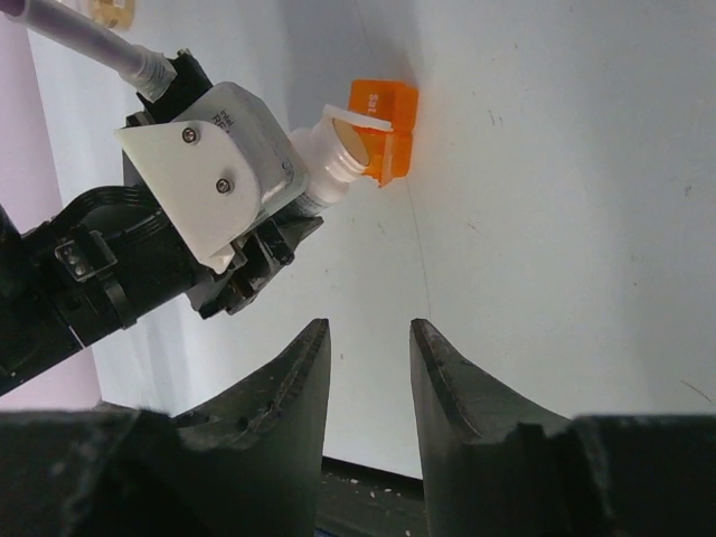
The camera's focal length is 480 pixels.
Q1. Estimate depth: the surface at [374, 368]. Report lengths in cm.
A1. Close to 36.0 cm.

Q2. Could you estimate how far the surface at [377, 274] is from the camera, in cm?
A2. Approximately 34.3 cm.

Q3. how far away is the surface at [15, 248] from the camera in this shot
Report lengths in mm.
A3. 168 mm, roughly.

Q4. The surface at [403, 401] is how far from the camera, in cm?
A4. 34.5 cm or so.

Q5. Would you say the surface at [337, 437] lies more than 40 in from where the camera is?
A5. No

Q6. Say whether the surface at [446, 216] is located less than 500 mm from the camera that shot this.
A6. Yes

